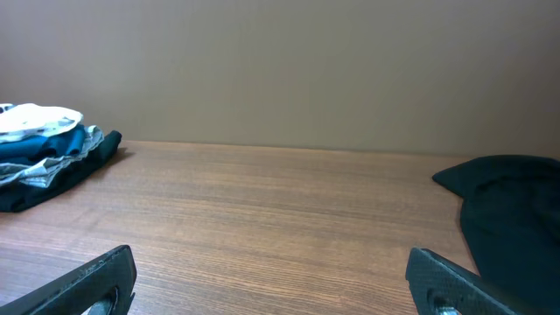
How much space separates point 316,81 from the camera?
56.8 cm

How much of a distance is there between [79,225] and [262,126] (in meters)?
0.381

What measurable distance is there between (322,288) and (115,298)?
26.1cm

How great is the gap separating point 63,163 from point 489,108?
79.3 centimetres

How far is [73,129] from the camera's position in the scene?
56.2cm

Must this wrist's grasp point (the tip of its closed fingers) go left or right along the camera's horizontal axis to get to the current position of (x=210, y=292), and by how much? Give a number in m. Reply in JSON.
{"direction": "left", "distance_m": 0.072}

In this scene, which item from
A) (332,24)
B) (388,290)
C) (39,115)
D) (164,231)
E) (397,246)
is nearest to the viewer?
(388,290)

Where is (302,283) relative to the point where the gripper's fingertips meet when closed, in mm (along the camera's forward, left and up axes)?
(217, -28, -104)

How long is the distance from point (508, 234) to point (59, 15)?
912 mm

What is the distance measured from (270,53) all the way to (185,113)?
0.249m

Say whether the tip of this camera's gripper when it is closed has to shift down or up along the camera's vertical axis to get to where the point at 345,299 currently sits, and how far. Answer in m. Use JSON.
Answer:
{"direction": "down", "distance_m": 0.112}

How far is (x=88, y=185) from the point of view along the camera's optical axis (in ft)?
1.740

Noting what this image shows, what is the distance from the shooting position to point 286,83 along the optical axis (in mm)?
582

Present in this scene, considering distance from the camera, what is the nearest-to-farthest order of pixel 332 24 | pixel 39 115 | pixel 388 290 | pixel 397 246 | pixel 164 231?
pixel 388 290
pixel 397 246
pixel 164 231
pixel 332 24
pixel 39 115

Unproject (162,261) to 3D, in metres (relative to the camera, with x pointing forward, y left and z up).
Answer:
(0.349, 0.142, -0.129)

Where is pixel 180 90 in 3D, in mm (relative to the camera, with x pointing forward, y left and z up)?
(641, 218, 150)

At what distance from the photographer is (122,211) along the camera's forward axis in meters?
0.448

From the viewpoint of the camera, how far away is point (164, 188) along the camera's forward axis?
1.663 ft

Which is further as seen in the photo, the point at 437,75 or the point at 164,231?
the point at 437,75

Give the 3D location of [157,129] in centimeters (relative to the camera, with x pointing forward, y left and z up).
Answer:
(70.3, 29.9, 6.9)

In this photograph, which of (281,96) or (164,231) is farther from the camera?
(281,96)

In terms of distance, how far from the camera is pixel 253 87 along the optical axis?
601 millimetres

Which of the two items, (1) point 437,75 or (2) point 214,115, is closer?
(1) point 437,75

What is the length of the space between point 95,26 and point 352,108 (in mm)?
580

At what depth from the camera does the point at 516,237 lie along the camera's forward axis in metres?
0.342

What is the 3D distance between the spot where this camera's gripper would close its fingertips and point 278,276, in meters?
0.247

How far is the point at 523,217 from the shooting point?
36.9cm
